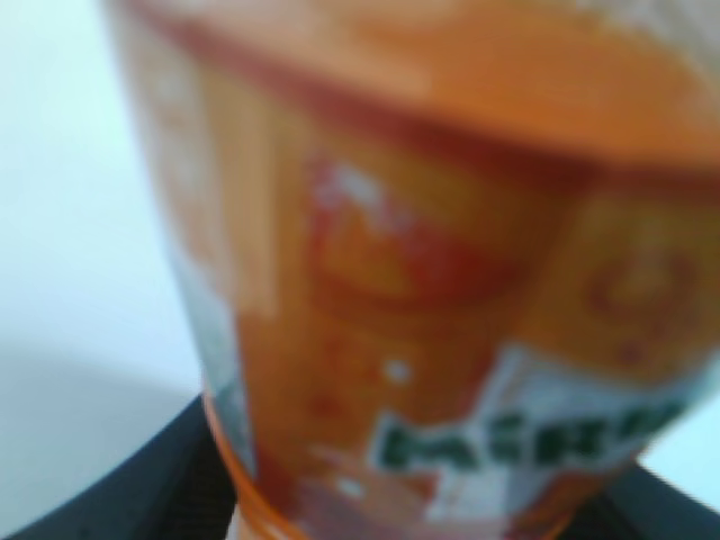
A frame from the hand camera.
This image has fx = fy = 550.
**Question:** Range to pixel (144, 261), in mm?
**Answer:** Looks like 221 mm.

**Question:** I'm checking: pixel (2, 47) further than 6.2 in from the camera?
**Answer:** yes

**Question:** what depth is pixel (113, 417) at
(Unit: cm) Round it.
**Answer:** Somewhere near 18 cm.

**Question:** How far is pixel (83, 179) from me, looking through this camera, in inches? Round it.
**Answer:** 10 in from the camera.

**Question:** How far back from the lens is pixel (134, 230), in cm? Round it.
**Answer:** Its depth is about 23 cm.

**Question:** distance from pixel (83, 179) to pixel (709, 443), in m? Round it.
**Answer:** Looks like 0.27 m.

